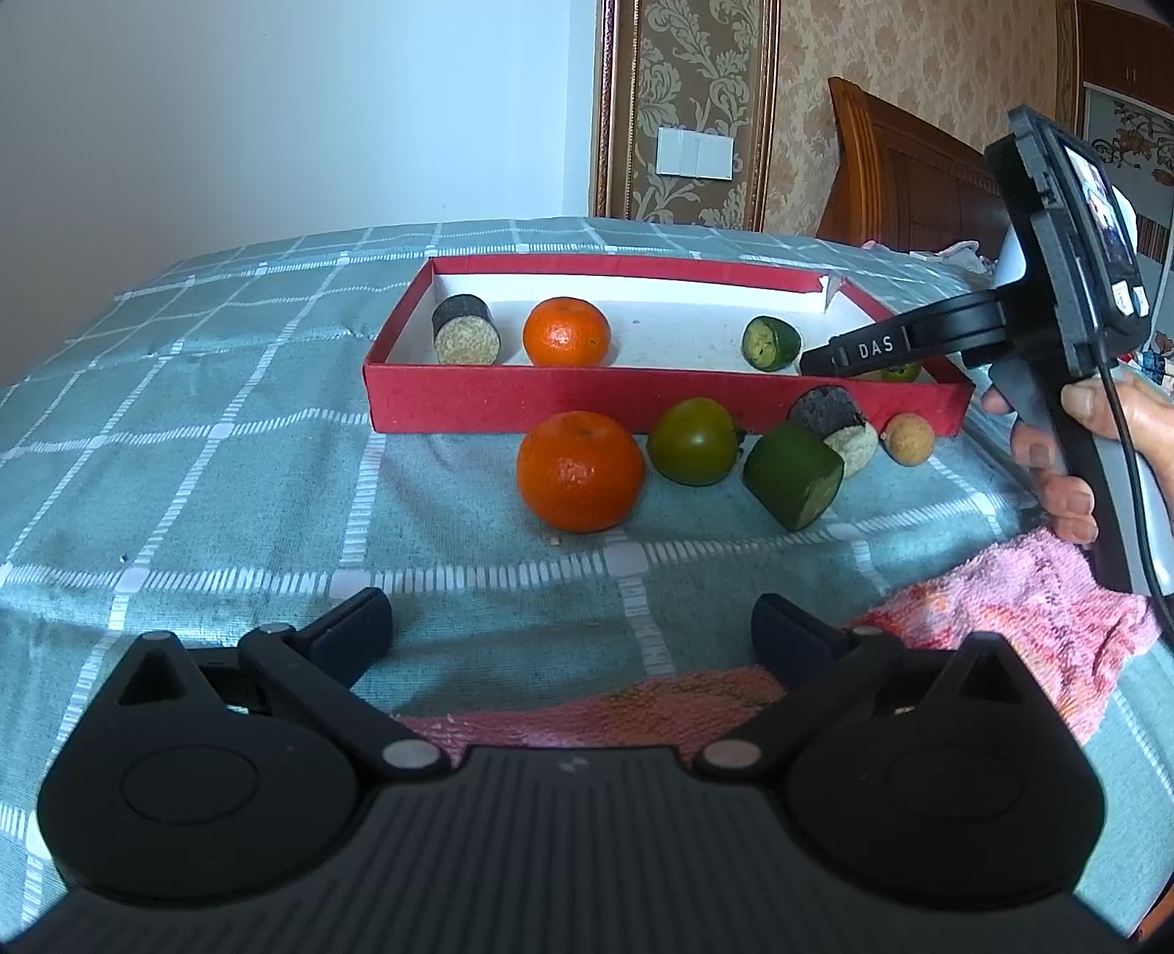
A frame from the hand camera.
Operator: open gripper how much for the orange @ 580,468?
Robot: 4 centimeters
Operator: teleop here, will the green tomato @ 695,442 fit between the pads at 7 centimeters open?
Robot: yes
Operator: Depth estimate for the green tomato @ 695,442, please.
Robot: 20 centimeters
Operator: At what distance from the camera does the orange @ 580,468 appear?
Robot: 17 centimeters
